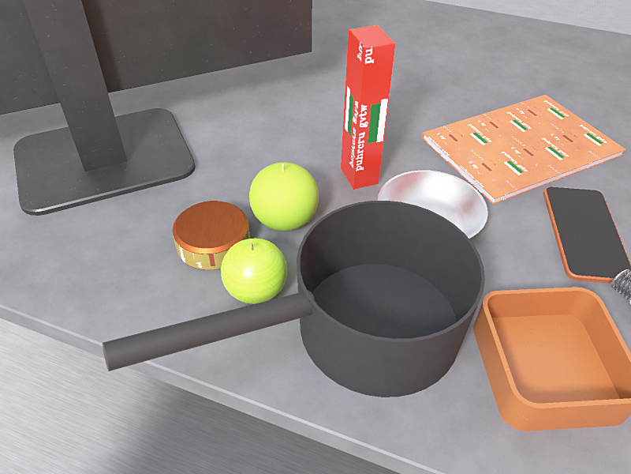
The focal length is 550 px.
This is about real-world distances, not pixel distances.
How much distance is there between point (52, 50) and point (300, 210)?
0.32 meters

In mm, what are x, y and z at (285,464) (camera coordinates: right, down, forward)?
(-60, 451, 1104)

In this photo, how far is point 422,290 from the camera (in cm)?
60.0

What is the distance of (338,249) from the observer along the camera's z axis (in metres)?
0.59

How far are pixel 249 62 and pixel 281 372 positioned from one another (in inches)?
16.78

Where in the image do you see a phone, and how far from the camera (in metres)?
(585, 235), 0.656 metres

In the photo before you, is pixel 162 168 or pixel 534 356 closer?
pixel 534 356

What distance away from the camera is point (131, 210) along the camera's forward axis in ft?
2.26

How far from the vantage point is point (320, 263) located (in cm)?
58.3

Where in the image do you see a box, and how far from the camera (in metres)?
(366, 103), 0.631 metres

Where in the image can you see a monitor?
(118, 58)

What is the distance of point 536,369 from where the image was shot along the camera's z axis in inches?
21.05

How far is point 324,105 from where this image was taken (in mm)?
859

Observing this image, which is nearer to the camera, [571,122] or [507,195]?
[507,195]

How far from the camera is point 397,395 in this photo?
1.685 ft

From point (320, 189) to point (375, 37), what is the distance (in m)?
0.20

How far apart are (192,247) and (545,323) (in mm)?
379

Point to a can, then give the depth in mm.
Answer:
(209, 233), 612 mm

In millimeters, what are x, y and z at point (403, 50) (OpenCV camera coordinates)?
(156, -330, 985)

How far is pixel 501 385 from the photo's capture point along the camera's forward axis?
0.50 metres

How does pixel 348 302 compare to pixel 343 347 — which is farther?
pixel 348 302
